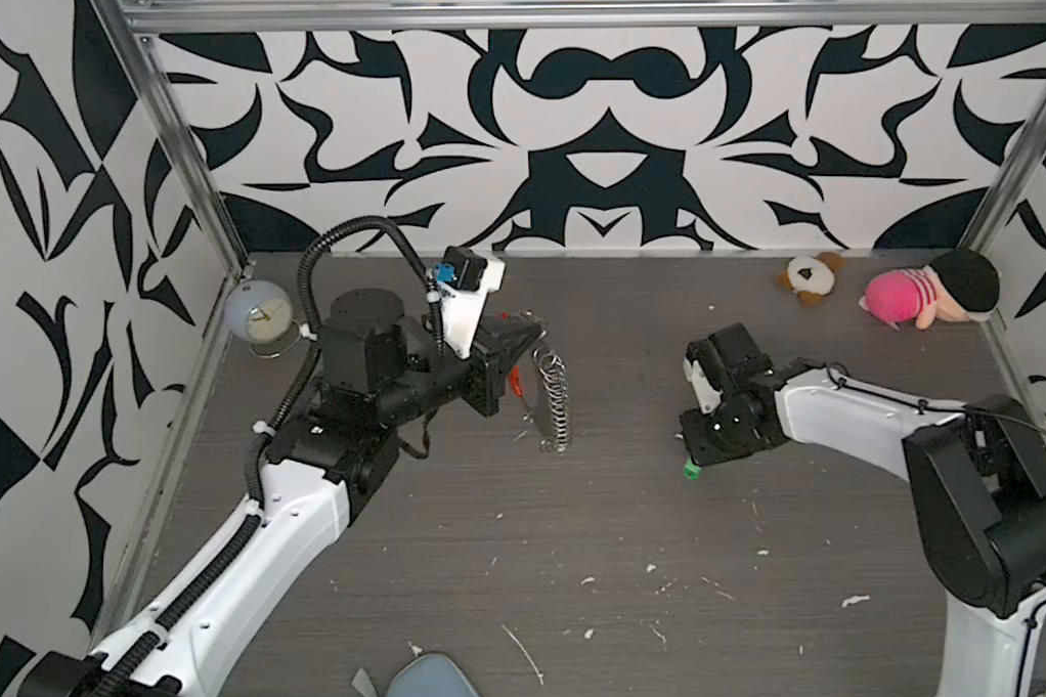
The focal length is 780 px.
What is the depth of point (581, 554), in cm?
93.1
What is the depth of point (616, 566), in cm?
91.8
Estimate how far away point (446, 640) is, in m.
0.860
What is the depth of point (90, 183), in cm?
92.4
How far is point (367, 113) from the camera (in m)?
1.090
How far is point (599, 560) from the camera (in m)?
0.921
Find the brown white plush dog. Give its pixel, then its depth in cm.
(810, 279), 118.3 cm
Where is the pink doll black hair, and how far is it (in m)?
(959, 285), 1.120 m
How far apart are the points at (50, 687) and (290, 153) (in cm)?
87.4
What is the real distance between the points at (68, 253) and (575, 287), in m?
0.681
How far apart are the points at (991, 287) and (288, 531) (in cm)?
101.5
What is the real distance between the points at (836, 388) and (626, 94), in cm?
56.9
